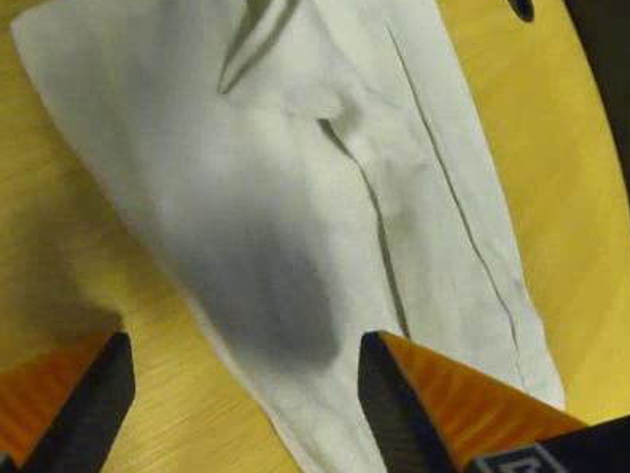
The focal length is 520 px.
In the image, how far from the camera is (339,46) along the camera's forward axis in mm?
213

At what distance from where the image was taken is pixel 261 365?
191 millimetres

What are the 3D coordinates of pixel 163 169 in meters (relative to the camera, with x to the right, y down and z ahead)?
(-0.051, -0.024, 0.163)

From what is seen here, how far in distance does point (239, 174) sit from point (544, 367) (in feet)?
0.949

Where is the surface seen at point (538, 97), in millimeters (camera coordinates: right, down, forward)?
(173, -109, 348)

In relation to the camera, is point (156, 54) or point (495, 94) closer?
point (156, 54)

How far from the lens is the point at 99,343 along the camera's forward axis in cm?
13.6

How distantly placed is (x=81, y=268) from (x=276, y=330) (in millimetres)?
77

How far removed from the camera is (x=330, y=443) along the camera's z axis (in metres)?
0.207

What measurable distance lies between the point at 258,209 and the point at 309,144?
3.9cm

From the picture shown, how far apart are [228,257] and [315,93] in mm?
83

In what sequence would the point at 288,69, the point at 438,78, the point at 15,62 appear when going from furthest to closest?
the point at 438,78 > the point at 288,69 > the point at 15,62

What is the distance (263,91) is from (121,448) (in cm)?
16.0

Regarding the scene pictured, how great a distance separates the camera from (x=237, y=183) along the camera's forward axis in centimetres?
18.0

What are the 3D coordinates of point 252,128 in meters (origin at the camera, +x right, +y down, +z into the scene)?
(-0.023, -0.045, 0.184)

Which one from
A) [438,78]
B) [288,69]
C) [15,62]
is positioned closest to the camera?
[15,62]

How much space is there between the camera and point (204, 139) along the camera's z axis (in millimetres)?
171

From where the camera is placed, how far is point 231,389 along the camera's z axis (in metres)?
0.187

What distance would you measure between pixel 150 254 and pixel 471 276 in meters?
0.186

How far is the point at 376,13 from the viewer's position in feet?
0.783

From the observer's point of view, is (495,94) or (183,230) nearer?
(183,230)

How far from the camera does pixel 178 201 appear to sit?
0.549ft
